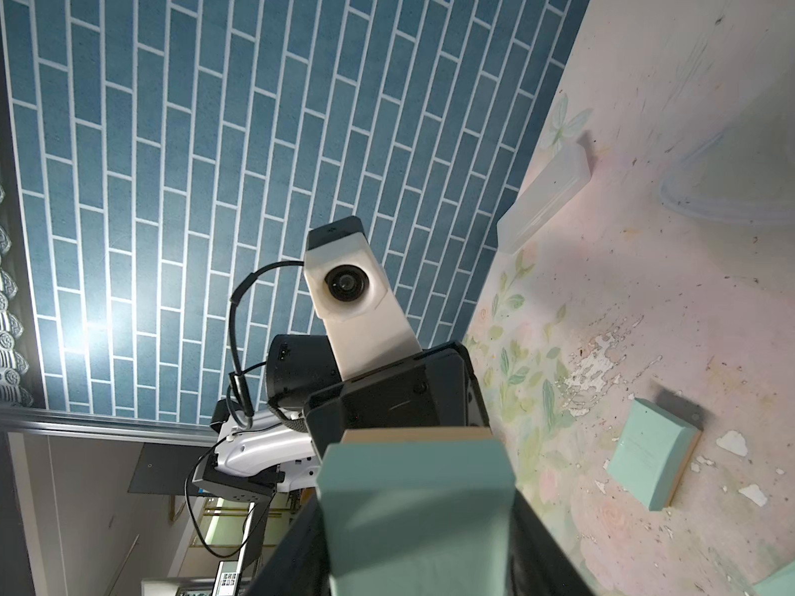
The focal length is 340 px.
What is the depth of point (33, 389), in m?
0.668
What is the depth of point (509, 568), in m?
0.083
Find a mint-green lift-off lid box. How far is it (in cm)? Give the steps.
Location: (658, 439)
Opposite edges: (632, 494), (669, 413)
Size in the image = sqrt((669 - 632)^2 + (494 - 413)^2) = 89 px
Physical size: about 8.0 cm
Distance from the camera = focal length * physical size / size in the image = 340 * 8.0 / 89 = 30.6 cm
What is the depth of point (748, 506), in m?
0.261
